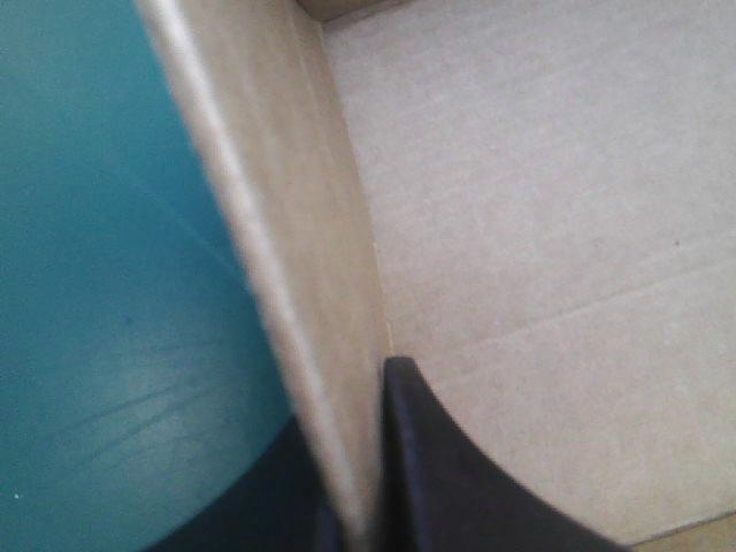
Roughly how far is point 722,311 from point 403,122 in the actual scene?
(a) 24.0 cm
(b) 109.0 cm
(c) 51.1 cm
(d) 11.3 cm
d

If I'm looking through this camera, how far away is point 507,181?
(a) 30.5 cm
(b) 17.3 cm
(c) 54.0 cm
b

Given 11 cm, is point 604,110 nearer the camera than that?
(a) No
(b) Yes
a

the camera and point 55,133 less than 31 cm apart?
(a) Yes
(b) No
a

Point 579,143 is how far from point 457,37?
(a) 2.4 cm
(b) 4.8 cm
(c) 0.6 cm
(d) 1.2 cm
b

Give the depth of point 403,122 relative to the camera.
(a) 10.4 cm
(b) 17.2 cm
b

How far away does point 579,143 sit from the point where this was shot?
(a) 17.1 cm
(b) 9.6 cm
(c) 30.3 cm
a

